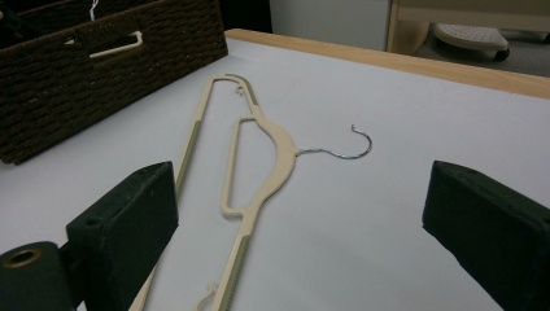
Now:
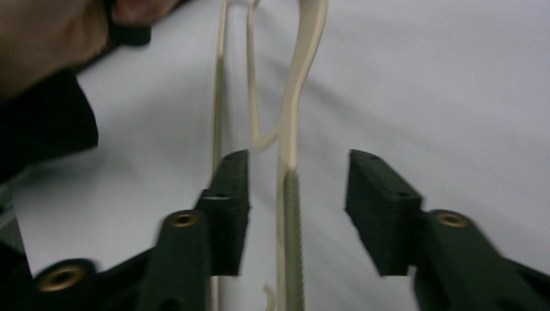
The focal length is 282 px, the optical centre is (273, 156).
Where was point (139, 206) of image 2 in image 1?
hidden
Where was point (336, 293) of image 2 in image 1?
out of view
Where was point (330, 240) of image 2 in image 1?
[244, 280]
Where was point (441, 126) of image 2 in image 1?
[329, 193]
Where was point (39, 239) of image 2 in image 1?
out of view
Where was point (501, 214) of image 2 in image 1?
[360, 254]
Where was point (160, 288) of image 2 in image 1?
on the gripper
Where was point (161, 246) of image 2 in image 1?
on the gripper
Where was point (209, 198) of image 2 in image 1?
on the gripper
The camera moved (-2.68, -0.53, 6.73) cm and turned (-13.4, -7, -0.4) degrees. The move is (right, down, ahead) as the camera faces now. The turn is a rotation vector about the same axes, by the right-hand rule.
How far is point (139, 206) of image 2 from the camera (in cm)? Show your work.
Same point in image 1: hidden, so can't triangulate
Depth ≈ 19.8 cm
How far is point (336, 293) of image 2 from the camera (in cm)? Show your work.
Same point in image 1: out of view, so can't triangulate
Depth ≈ 14.0 cm
